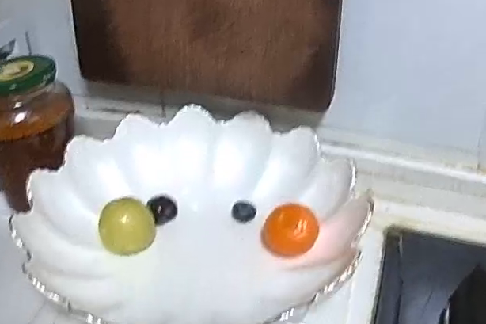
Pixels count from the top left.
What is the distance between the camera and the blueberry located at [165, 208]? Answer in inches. about 17.1 inches
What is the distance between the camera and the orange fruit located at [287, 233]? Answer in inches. about 15.1 inches
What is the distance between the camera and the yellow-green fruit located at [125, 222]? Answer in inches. about 15.5 inches
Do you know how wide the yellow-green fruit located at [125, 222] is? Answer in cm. about 4.7 centimeters
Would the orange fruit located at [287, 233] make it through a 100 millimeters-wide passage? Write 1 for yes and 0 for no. 1
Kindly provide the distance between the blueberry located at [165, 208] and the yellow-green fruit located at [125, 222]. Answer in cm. about 5.0 centimeters
